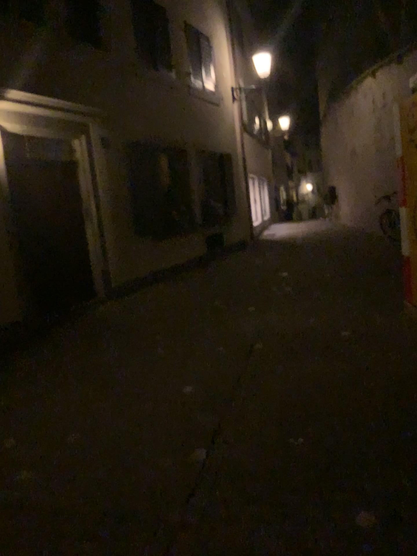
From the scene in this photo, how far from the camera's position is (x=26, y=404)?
140 inches

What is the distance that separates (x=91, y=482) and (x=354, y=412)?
1.65 m

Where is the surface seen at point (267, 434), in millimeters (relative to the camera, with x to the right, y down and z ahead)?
(366, 997, 2875)

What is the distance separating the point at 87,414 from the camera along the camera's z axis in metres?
3.34

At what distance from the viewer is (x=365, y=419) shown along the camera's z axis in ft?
9.45

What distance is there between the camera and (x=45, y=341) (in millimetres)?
4719

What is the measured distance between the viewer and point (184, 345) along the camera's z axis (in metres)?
4.45

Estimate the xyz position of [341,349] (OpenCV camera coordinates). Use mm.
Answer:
(1168, 681, 4098)

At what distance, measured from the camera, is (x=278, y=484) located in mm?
2361

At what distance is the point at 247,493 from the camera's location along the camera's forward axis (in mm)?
2326

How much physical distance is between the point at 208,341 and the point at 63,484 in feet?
7.23

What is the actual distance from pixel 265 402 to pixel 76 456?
1.32 metres

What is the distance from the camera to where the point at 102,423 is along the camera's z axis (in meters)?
3.22

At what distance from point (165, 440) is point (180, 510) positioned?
26.4 inches

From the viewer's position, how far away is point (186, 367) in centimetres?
397

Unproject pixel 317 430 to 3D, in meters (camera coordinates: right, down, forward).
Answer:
(0.66, 0.96, 2.84)

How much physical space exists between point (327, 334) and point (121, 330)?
2117 millimetres
